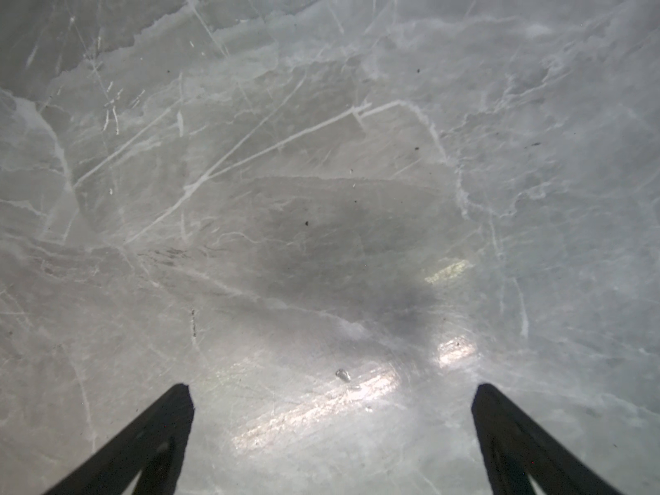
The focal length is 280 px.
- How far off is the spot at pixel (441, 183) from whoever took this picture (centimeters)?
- 12.9 centimeters
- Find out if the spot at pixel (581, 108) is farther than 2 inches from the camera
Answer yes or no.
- yes
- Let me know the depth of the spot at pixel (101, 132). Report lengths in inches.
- 5.6 inches
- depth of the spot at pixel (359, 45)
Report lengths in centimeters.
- 12.8 centimeters
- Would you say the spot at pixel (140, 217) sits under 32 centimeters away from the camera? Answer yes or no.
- yes
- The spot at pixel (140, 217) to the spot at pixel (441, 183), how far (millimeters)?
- 150 millimeters
